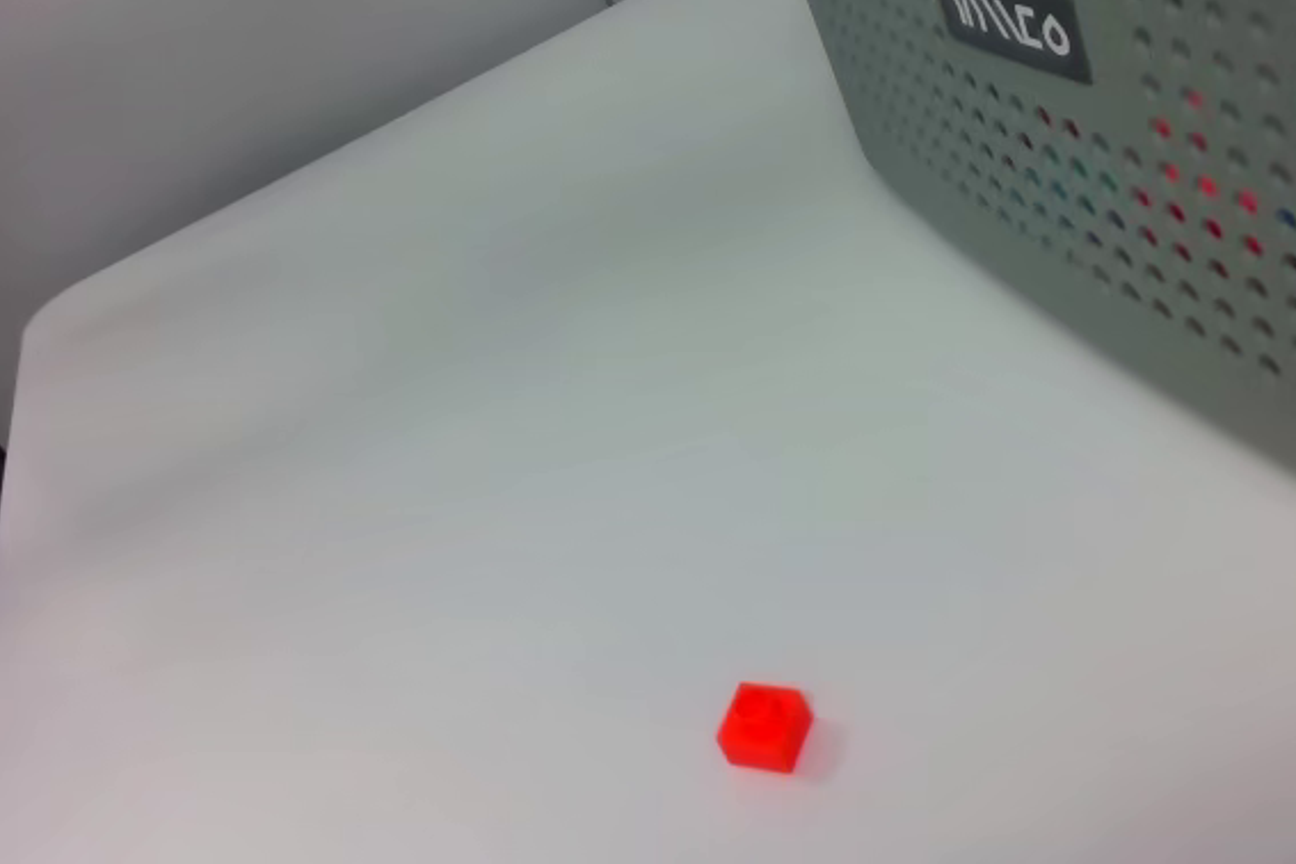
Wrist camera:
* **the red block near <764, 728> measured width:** 0.8 in.
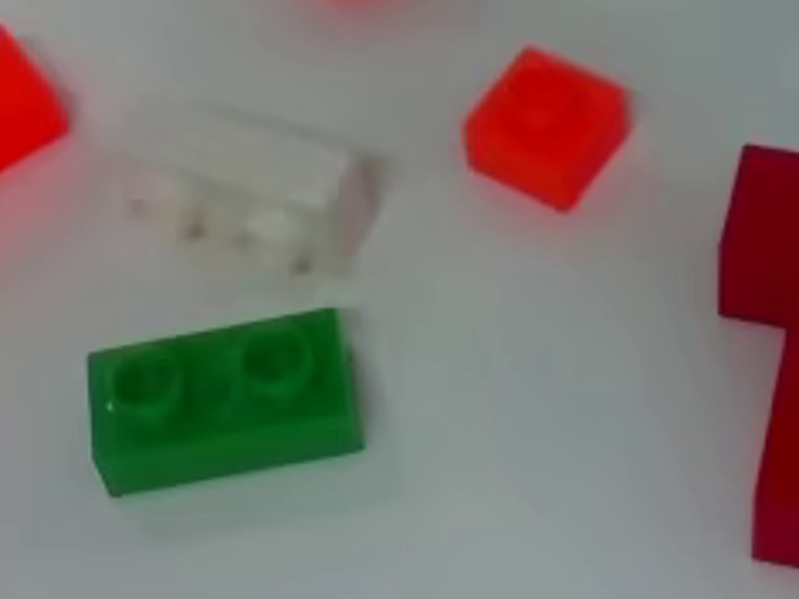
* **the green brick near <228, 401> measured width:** 0.7 in.
